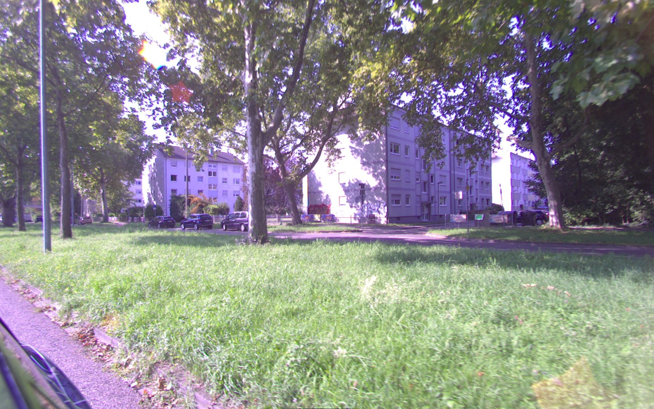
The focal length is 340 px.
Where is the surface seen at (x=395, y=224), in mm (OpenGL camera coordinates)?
(7428, -2089, -34314)

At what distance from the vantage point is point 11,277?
25.5 feet

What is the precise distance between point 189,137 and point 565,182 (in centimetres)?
2965

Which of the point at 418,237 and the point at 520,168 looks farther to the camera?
the point at 520,168

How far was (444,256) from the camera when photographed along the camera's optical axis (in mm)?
8187

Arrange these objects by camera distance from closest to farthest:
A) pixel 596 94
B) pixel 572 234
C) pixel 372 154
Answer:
pixel 596 94 → pixel 572 234 → pixel 372 154

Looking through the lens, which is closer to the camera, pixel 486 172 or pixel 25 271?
pixel 25 271

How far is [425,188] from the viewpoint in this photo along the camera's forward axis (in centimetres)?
4316

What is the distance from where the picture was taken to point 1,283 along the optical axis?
7.42 metres

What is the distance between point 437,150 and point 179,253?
21.0m

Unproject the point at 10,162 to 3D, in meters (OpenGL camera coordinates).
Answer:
(-22.24, 2.86, -24.26)

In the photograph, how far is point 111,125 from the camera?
16.0m

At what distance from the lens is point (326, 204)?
41517 mm

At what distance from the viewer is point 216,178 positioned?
2935 inches

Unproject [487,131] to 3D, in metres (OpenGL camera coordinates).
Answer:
(12.49, 5.28, -25.61)

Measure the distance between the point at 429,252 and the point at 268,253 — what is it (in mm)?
4321

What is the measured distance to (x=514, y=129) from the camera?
82.7 feet

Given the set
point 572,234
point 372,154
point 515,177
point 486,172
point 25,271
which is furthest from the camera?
point 515,177

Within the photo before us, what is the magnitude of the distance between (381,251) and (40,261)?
330 inches

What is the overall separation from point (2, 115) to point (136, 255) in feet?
43.8

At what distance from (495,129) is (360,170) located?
17.2 metres

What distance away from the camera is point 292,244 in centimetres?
1145

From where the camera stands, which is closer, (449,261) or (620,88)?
(620,88)
